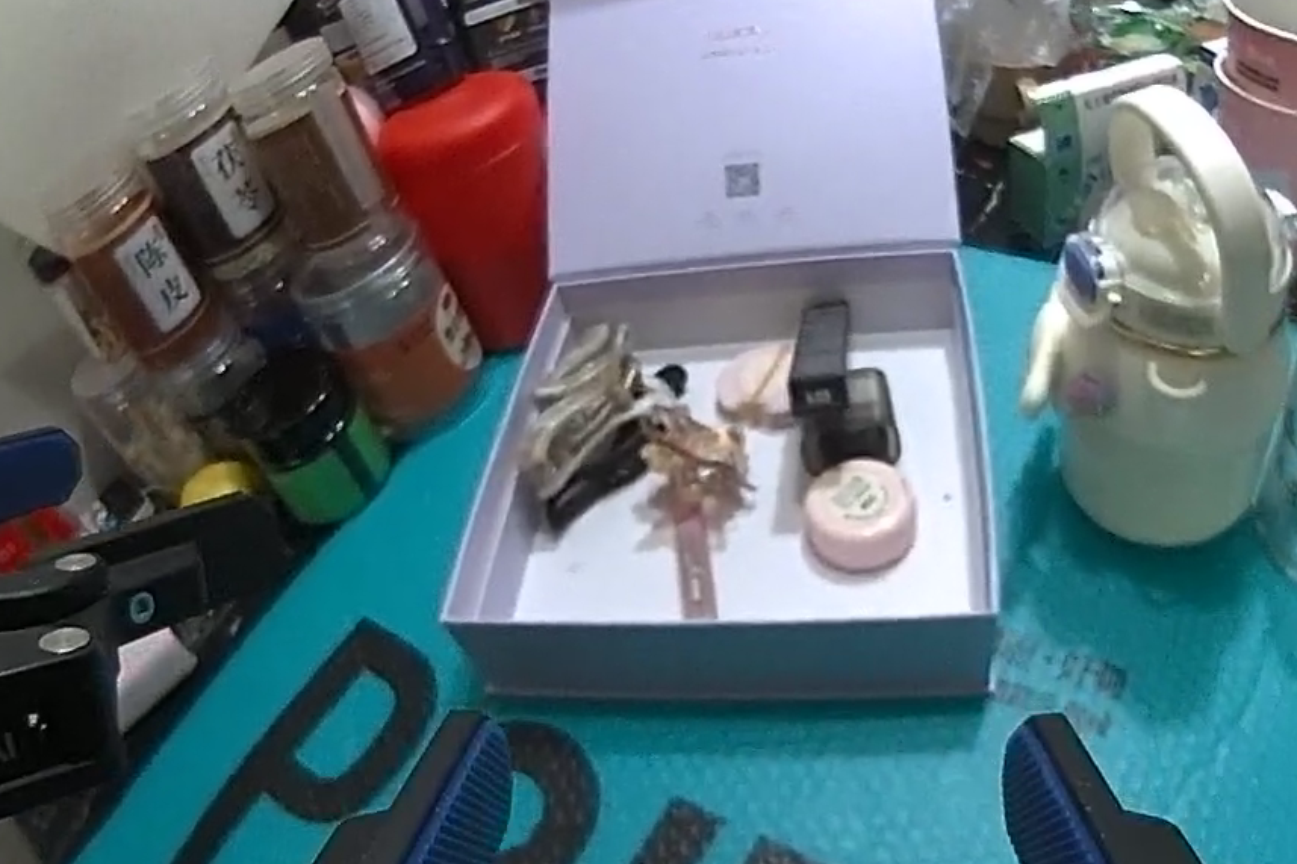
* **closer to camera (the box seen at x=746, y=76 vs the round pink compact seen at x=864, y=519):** the round pink compact
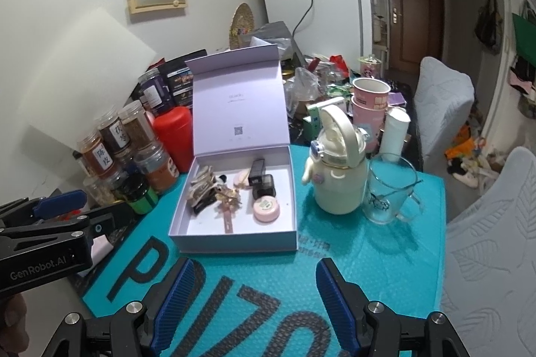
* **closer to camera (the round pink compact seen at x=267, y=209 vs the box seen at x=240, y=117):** the round pink compact
